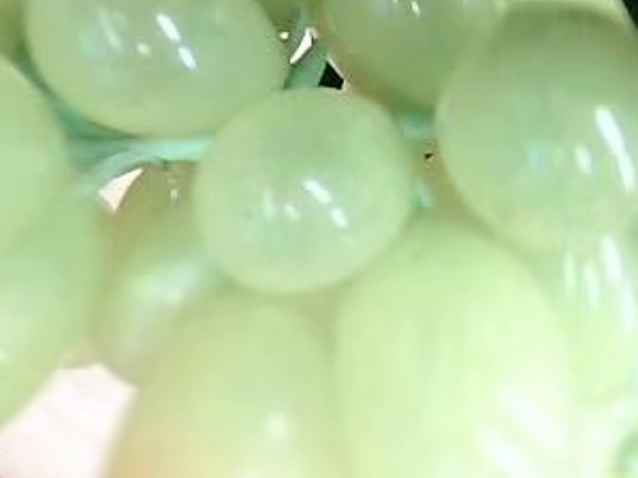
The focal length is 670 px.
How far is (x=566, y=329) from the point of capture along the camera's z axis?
7.8cm

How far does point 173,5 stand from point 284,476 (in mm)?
53

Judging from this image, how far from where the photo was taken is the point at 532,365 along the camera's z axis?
73 millimetres

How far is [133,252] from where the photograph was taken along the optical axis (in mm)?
91

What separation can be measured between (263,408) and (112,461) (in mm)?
20

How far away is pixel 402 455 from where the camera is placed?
72 mm

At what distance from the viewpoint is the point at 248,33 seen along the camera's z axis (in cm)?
8.2

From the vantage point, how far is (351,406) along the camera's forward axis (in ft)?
0.254

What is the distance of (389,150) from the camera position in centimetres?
7.9

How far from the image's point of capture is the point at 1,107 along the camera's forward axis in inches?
2.94

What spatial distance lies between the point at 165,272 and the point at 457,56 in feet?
0.164

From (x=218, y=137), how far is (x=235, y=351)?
25 mm

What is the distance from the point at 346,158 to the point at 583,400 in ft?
0.145

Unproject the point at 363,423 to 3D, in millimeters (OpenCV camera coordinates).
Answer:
(5, 21, 75)

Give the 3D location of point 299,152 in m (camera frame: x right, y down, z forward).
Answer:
(-0.002, -0.010, 0.076)

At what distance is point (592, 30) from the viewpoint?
7.0cm

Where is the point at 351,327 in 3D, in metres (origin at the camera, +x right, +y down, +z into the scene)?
(0.004, 0.010, 0.080)

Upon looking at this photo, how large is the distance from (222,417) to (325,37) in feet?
0.182
